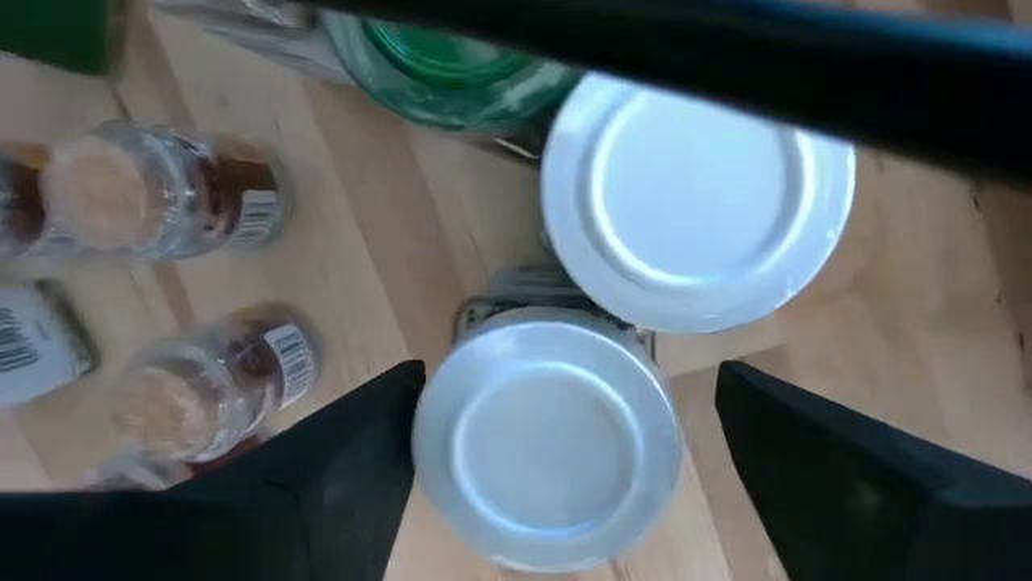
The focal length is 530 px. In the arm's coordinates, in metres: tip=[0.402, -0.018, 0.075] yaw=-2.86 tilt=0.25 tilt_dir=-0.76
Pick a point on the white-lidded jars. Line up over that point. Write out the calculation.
White-lidded jars: at (547, 447)
Spot straight below the gripper: (571, 382)
Gap right in the picture ≈ -0.003 m
Gap up in the picture ≈ -0.004 m
Picture right, in the arm's axes = (cos(yaw), sin(yaw)) = (cos(-2.86), sin(-2.86)) = (-0.961, -0.278)
Picture up, in the arm's axes = (-sin(yaw), cos(yaw)) = (0.278, -0.961)
Move = gap right × picture right + gap up × picture up = -0.003 × (-0.961, -0.278) + (-0.004) × (0.278, -0.961) = (0.002, 0.005) m
Target = tip + move = (0.402, -0.018) + (0.002, 0.005) = (0.404, -0.013) m
Length of the move = √(0.002² + 0.005²) = 0.005 m
Lined up before moving (within 0.02 m)? 0.005 < 0.02, so yes
